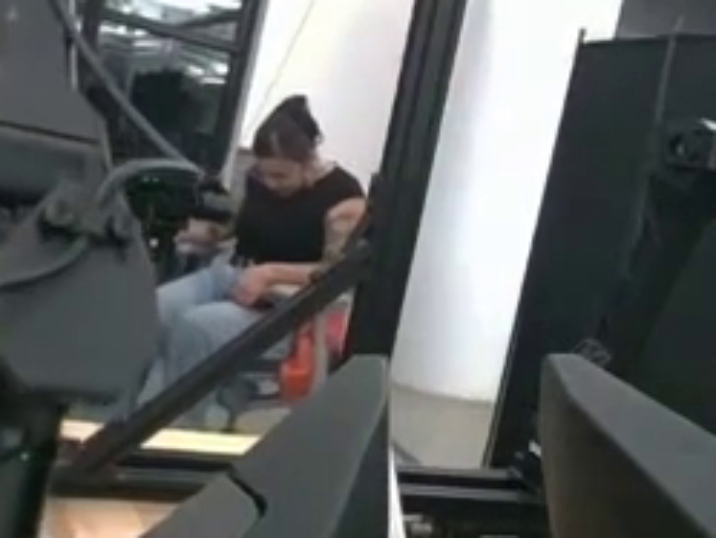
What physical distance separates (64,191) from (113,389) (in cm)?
7.3

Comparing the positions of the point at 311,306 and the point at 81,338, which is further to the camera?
the point at 311,306

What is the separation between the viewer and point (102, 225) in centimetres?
34.3

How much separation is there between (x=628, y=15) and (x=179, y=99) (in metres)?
1.784

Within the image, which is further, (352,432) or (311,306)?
(311,306)

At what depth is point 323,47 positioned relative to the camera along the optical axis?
12.041 feet

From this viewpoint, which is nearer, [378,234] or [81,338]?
[81,338]

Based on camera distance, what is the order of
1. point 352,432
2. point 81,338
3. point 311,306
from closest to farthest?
point 352,432
point 81,338
point 311,306

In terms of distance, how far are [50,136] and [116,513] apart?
439 mm

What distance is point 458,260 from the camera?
11.812 ft

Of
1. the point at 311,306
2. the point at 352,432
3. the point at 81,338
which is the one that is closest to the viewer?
the point at 352,432

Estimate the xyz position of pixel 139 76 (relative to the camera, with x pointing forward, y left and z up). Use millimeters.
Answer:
(3563, 830, 736)

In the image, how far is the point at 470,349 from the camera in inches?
142.47

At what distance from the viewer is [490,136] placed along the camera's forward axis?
3.586 metres

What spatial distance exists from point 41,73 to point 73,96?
0.014 metres

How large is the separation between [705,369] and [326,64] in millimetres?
2036

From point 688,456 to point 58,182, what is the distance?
303mm

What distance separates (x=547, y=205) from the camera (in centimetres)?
279.4

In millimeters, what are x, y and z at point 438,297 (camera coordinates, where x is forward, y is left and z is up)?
(3600, -313, -109)

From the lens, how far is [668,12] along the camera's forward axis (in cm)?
362.5

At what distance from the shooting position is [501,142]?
3.592 m

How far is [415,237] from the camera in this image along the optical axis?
2.592ft

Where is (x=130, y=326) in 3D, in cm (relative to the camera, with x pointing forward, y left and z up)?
(34.2, 8.2, -2.1)
